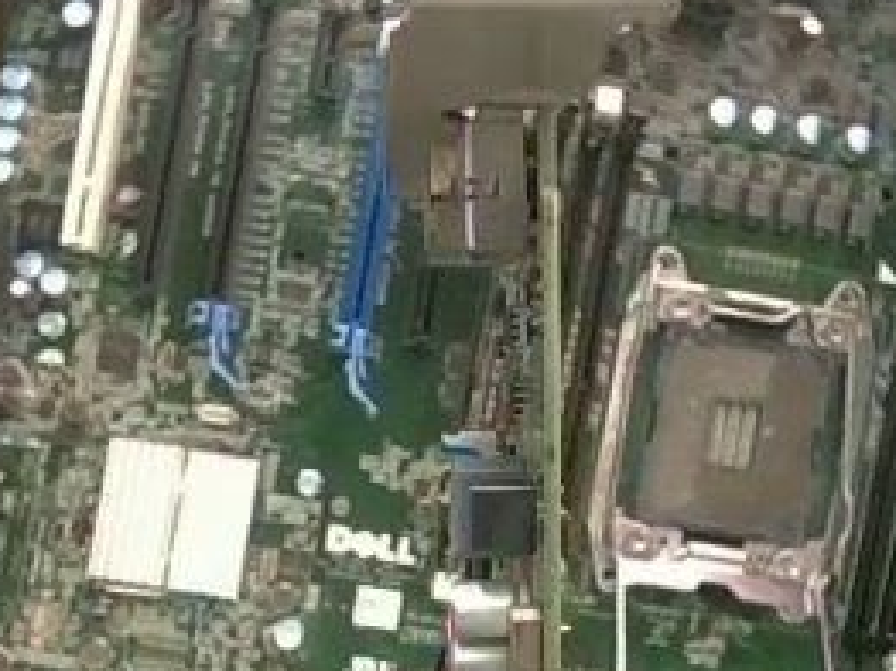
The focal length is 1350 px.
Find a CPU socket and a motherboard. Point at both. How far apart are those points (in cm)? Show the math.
CPU socket: pixel (736, 415), depth ~ 40.0 cm
Motherboard: pixel (258, 518), depth ~ 39.7 cm
Difference in the image plane ~ 14.5 cm
Depth difference = 40.0 - 39.7 = 0.3 cm
Straight-line distance = sqrt(difference in the image plane**2 + depth difference**2) = sqrt(14.5**2 + 0.3**2) = 14.5 cm
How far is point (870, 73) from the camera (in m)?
0.401
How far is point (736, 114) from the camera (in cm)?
39.7
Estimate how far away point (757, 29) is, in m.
0.399
